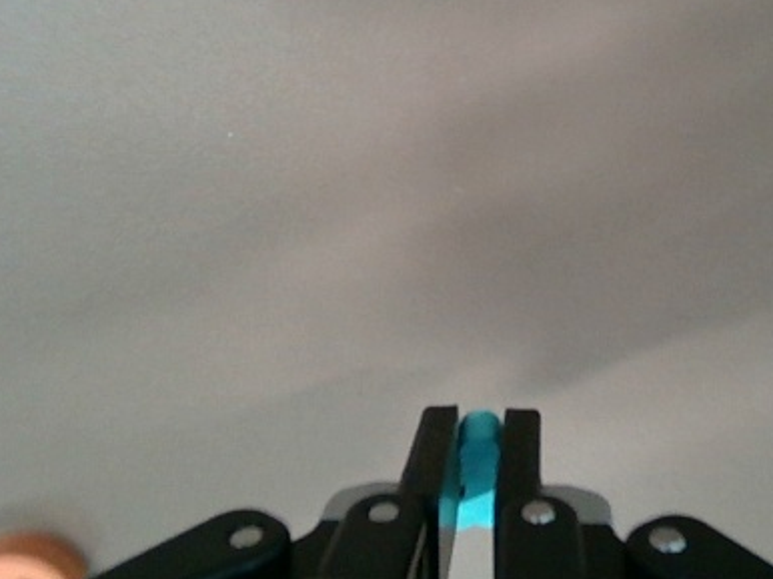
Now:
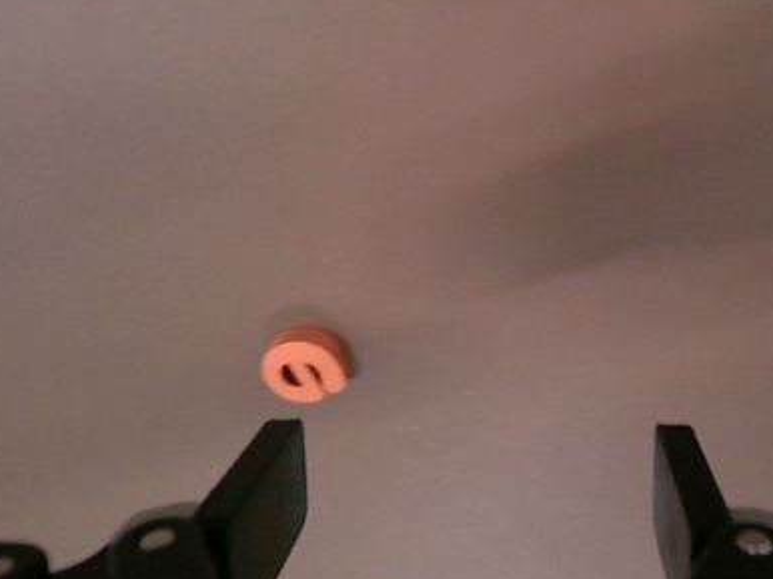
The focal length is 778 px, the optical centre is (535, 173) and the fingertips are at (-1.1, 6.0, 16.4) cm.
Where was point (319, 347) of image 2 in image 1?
[39, 557]
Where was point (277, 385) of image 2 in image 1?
out of view
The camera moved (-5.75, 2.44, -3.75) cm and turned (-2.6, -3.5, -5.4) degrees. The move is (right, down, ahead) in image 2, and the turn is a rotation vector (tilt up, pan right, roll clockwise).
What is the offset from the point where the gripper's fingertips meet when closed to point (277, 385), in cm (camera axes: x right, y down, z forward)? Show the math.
Same point in image 1: out of view, so can't triangulate
Depth ≈ 24.8 cm
Right of the camera = (x − centre x) × depth / focal length = (277 − 535) × 24.8 / 778 = -8.2 cm
Down from the camera = (y − centre y) × depth / focal length = (385 − 173) × 24.8 / 778 = 6.8 cm
From the fingertips = (right, down, depth) − fingertips = (-8.2, 6.8, 24.8) − (-1.1, 6.0, 16.4) = (-7.1, 0.8, 8.4) cm
Would the fingertips close on that exact spot? no
